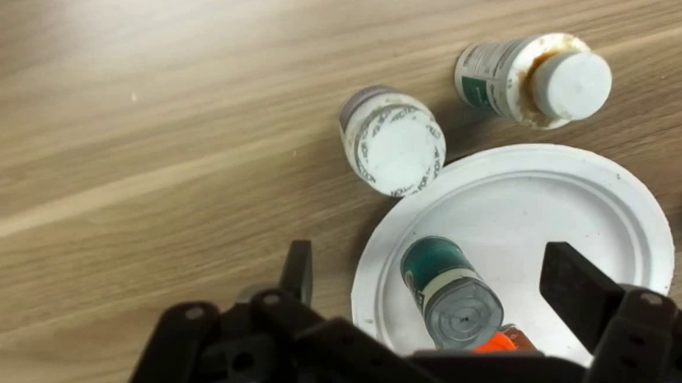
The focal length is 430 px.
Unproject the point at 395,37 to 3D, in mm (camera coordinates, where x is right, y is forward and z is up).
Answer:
(32, 253, 91)

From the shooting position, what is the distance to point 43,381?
0.313 metres

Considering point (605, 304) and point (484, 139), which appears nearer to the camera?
point (605, 304)

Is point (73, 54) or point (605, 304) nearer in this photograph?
point (605, 304)

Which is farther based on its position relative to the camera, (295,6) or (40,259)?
(40,259)

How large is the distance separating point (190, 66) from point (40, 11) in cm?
8.3

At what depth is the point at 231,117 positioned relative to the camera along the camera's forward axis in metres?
0.263

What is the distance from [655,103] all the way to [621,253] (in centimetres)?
10.3

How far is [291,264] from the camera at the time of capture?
137 mm

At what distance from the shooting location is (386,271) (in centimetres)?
28.6

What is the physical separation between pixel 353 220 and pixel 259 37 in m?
0.127

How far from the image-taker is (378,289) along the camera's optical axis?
28.6cm

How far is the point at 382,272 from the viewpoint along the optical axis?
284mm

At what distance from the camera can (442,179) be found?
260 millimetres

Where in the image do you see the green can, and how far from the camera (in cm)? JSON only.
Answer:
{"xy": [439, 270], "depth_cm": 25.3}

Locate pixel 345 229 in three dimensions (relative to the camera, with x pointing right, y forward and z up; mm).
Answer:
(3, 289, -25)

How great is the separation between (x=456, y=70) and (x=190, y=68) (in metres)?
0.157

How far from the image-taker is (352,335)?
3.63 inches
